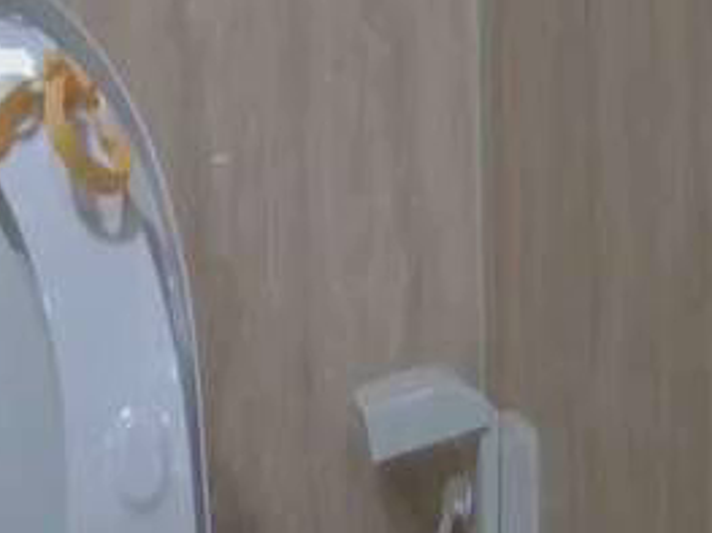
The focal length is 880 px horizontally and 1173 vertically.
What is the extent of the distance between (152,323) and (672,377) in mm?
334

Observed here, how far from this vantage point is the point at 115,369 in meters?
0.556

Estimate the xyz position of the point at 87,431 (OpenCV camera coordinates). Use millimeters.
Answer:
(-172, 79, 543)

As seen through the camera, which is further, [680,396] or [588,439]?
[588,439]

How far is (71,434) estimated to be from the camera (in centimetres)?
54.2

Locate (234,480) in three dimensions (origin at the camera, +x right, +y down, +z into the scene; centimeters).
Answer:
(-12.9, 16.7, 90.2)

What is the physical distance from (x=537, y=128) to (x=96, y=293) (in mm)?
409

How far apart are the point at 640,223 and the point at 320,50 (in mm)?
400

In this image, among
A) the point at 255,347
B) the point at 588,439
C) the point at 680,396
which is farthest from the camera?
the point at 255,347

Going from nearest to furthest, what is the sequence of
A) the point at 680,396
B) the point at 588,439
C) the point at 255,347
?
1. the point at 680,396
2. the point at 588,439
3. the point at 255,347

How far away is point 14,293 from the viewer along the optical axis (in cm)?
60.7

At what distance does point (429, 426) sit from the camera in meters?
0.791

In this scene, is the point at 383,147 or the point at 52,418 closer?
the point at 52,418

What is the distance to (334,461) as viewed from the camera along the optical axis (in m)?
0.917

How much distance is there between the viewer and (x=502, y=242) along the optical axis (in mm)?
875

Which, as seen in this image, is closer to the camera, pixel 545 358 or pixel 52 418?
pixel 52 418

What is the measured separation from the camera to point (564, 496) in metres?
0.740

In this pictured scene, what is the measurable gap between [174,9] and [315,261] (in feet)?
0.789

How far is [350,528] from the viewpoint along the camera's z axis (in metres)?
0.918

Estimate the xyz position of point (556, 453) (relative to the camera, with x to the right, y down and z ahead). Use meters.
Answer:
(0.167, 0.119, 0.758)

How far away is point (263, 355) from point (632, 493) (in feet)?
1.329

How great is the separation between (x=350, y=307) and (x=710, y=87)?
0.454 metres

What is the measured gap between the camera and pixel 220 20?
35.08 inches
